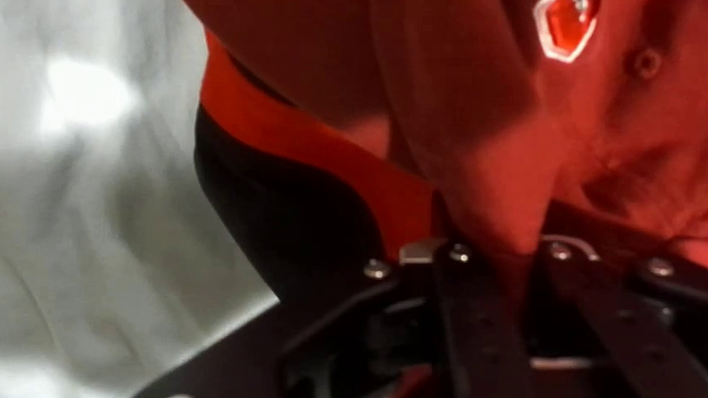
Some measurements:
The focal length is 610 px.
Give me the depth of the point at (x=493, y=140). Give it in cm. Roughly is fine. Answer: approx. 13 cm
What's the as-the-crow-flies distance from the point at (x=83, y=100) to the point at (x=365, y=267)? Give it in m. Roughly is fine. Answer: approx. 0.20 m
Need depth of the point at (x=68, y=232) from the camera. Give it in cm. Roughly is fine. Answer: approx. 28 cm
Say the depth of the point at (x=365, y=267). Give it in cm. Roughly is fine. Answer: approx. 12 cm
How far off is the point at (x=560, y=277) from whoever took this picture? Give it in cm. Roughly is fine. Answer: approx. 12 cm
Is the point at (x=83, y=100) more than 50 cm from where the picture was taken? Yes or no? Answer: no
